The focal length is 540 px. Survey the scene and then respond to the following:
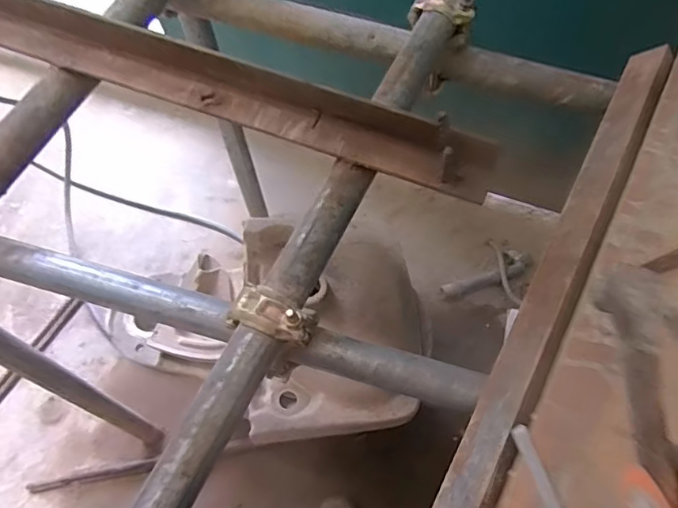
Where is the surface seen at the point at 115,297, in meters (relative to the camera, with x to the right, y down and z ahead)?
(-0.249, 0.055, 0.644)

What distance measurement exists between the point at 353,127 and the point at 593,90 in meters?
0.369

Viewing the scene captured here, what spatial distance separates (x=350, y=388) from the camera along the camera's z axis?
3.005 ft

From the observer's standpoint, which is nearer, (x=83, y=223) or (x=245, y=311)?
(x=245, y=311)

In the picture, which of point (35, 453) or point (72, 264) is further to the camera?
point (35, 453)

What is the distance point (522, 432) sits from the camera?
0.472 metres

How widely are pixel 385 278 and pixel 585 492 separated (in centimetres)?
60.6

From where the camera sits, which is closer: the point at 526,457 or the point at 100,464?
the point at 526,457

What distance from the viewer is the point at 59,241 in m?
1.649

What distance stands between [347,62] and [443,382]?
1.008 metres

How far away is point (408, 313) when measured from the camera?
998mm

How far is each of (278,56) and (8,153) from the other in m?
0.828

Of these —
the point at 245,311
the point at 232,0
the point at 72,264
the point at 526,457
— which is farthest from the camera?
the point at 232,0

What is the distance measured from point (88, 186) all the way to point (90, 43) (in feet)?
3.395

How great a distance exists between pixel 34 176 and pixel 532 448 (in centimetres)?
169.0

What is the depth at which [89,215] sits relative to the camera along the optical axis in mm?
1652

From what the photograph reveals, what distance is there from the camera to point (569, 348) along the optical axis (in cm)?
52.2

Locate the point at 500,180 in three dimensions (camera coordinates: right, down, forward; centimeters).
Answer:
(40.9, -17.7, 136.3)

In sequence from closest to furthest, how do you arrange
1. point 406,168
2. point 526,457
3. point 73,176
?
point 526,457
point 406,168
point 73,176

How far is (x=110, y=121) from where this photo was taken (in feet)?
5.416

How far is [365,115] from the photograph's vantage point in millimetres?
613

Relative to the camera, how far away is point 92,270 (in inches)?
26.10

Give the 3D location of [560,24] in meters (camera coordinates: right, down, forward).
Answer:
(0.502, -0.503, 1.259)
